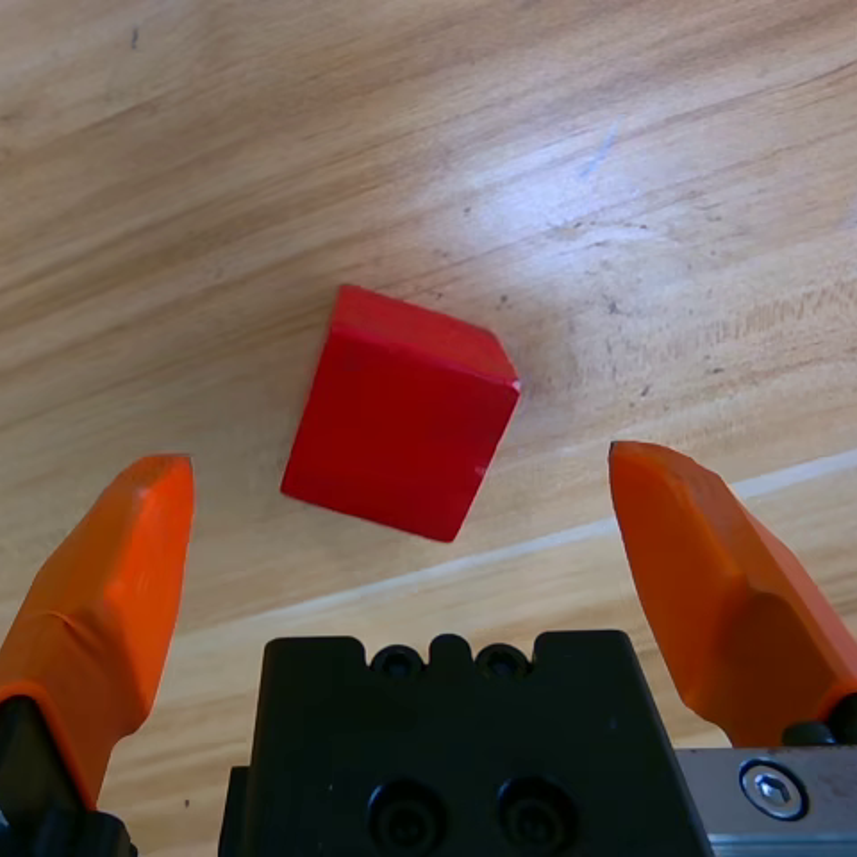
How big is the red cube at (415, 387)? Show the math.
True size ≈ 5.1 cm
Opposite edges: (376, 520), (438, 313)
Size in the image = √((438 − 376)² + (520 − 313)²) = 216 px
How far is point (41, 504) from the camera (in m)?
0.200
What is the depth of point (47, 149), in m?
0.160
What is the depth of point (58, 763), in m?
0.083
